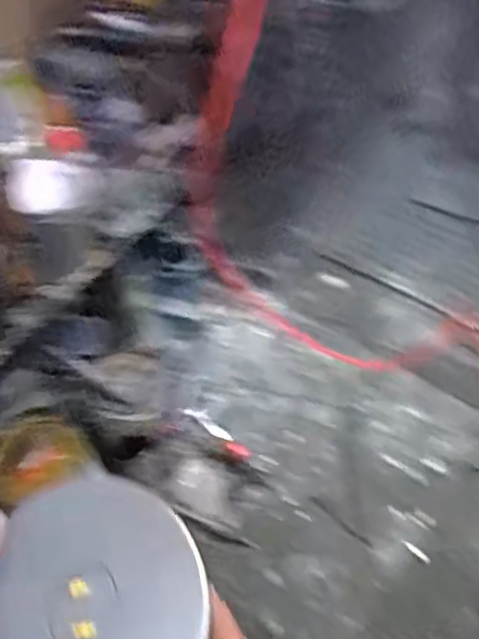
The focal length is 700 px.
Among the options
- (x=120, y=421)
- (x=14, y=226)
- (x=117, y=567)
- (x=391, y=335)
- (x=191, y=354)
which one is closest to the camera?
(x=117, y=567)

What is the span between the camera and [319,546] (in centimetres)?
148.5

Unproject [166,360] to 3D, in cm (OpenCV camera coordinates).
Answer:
(-17.7, 10.2, 167.4)

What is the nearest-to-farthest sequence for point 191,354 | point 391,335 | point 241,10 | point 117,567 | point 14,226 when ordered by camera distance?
point 117,567, point 14,226, point 241,10, point 191,354, point 391,335

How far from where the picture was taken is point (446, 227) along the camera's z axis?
7.587 feet

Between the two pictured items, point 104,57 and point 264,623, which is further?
point 104,57

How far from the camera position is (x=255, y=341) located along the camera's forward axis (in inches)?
71.04

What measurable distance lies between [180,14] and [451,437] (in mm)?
1209

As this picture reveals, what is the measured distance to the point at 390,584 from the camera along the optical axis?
1.454 meters

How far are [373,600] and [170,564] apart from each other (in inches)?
43.65

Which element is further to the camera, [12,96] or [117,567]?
[12,96]

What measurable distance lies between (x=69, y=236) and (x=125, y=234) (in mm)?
141

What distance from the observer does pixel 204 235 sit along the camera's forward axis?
1808 millimetres

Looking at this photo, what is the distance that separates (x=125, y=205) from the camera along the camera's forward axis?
4.087ft

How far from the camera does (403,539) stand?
1532mm

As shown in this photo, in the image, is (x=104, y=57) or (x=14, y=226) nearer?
(x=14, y=226)

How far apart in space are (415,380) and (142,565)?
146.8cm

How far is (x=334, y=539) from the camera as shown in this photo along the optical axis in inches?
59.13

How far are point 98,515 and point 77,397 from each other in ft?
3.314

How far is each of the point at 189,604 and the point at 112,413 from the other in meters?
1.022

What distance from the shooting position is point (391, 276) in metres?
2.065

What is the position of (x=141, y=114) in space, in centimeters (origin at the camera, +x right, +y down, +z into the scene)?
(-24.4, -49.5, 175.8)

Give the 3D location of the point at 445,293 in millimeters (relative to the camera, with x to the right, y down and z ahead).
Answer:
(597, -65, 2154)
